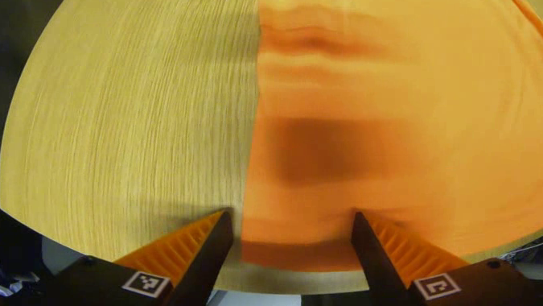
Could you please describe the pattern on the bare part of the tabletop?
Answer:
It has a streaky, wood-like grain of fine lines.
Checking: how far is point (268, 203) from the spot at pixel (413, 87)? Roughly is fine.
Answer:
126 mm.
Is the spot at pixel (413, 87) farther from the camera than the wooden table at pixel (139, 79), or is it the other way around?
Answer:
The wooden table.
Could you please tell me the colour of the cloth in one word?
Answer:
Orange
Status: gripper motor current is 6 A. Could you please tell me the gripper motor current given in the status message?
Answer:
The gripper motor current is 6 A.
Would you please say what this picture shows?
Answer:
A gripper with two fingers is held above a light wood-look table that is partly covered by a piece of fabric.
